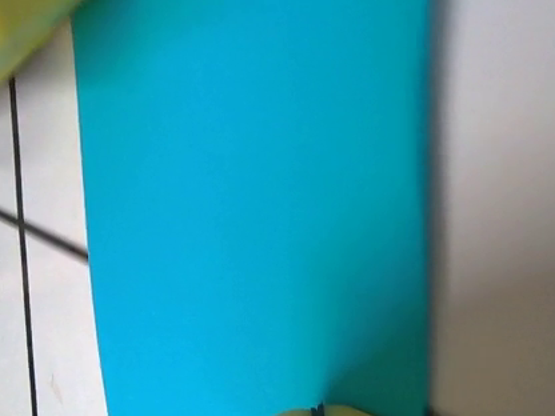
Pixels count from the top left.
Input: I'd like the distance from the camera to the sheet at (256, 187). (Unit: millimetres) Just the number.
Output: 97
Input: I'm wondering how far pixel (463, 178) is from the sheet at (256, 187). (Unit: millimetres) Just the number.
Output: 39
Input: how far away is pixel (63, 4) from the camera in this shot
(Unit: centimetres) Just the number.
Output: 10.1
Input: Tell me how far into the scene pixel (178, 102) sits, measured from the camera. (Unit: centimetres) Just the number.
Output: 10.9
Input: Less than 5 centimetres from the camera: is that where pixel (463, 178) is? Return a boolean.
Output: false
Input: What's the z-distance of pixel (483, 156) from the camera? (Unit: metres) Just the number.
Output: 0.069
